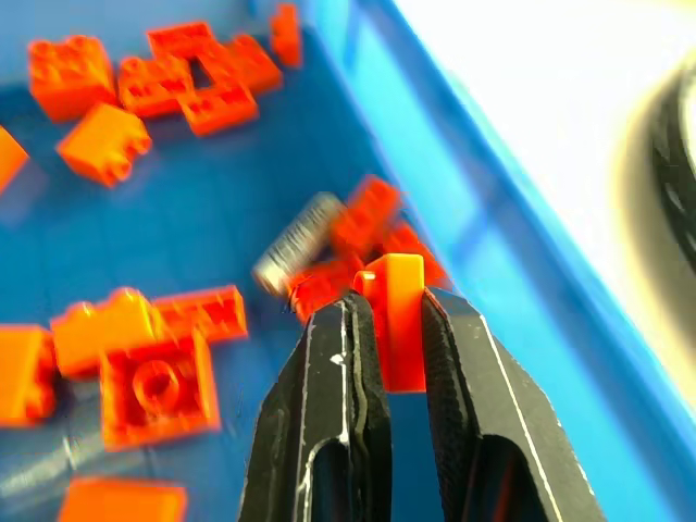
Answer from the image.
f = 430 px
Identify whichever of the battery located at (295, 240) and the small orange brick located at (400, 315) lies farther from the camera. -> battery
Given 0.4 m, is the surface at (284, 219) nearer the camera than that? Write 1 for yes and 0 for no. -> 1
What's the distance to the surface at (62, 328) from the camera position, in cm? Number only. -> 14.7
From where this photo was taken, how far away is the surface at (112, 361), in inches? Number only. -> 5.6
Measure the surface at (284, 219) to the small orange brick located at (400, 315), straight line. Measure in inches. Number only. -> 4.3
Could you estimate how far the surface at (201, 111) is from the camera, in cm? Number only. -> 20.3
